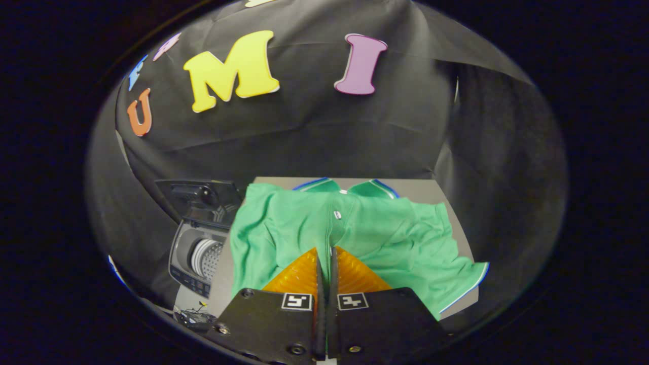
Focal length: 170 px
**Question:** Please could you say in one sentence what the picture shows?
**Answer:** The picture shows a wide-angle view of a gripper over a green garment on a grey surface, with colourful letters on black fabric behind it.

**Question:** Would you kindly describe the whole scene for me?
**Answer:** A gripper with orange fingers and black-and-white markers reaches toward a green garment with blue and white trim, spread on a grey surface. Behind it hangs black fabric decorated with colourful letters, including a yellow M and a purple I. A dark device with a ridged, light-coloured round part sits to the left.

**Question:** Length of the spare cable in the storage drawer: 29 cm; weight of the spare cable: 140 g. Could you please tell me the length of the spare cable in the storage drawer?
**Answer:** It is 29 cm.

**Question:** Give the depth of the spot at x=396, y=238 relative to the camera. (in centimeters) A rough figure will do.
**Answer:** 18cm.

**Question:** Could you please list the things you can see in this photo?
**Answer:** There is a green garment, a grey surface, a two-fingered gripper with orange fingers, colourful letters, black fabric, and a dark device with a ridged light-coloured round part.

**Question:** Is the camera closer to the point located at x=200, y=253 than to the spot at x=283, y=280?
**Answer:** No.

